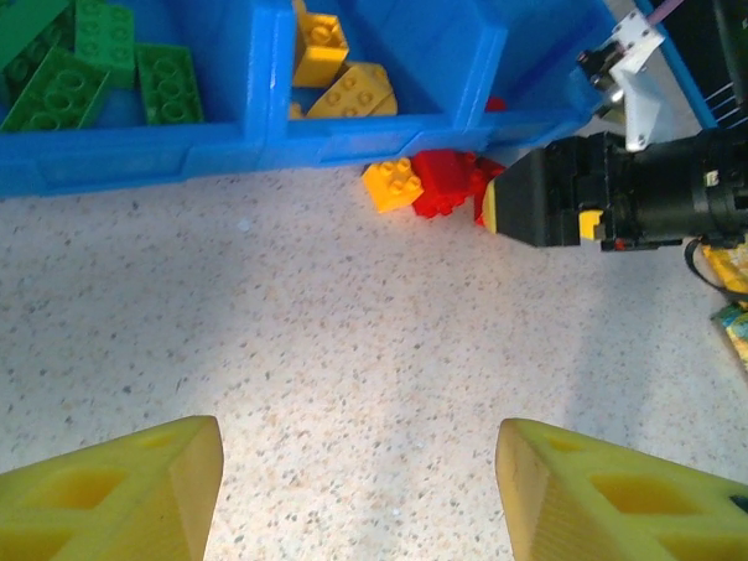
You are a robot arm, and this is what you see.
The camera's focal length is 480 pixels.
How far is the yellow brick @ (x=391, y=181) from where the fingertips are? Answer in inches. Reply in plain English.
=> About 10.6 inches from the yellow brick @ (x=391, y=181).
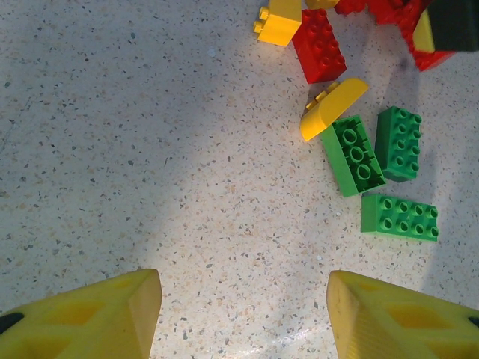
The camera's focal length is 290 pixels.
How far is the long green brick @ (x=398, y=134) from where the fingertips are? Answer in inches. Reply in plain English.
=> About 9.1 inches from the long green brick @ (x=398, y=134).
